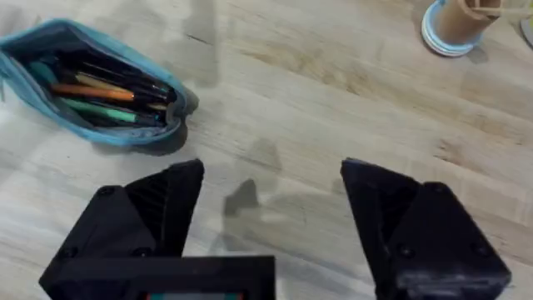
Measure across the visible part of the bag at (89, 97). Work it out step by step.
Real size ≈ 10.6 cm
Opposite edges: (73, 132), (116, 39)
Size in pixels = √((116 − 73)² + (132 − 39)²) = 102 px
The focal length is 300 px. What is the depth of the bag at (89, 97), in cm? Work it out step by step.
Distance = focal length × real size / size in pixels = 300 × 10.6 / 102 = 31.2 cm
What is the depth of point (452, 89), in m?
0.416
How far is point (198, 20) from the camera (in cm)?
42.4
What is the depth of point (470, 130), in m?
0.408
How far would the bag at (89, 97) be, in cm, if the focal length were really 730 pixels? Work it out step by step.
Distance = focal length × real size / size in pixels = 730 × 10.6 / 102 = 75.9 cm
